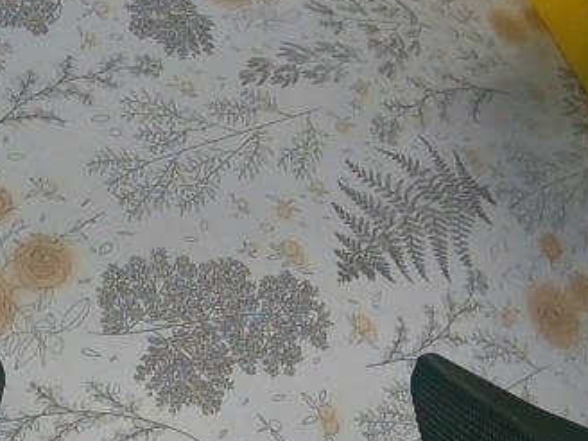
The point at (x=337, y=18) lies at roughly 52.8 centimeters from the camera.
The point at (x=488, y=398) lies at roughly 11.5 centimeters from the camera.
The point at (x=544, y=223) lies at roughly 52.5 centimeters from the camera.
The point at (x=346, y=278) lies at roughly 41.7 centimeters from the camera.
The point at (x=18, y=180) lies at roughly 34.8 centimeters from the camera.
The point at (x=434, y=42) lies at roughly 56.8 centimeters from the camera.
